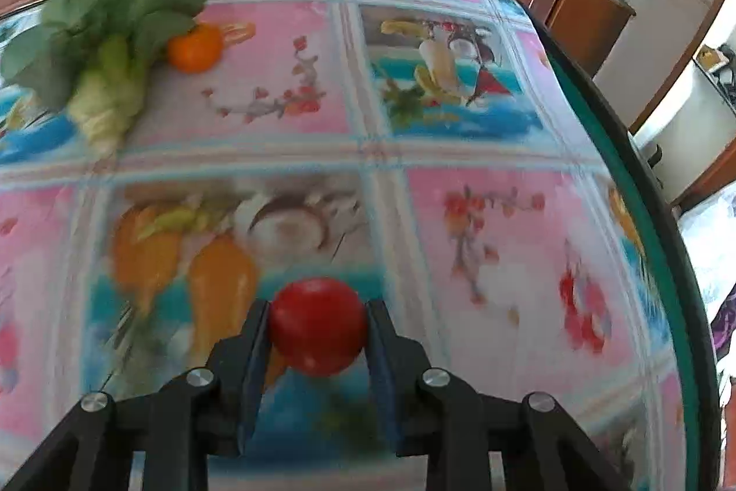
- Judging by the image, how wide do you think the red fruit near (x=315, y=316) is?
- 29mm
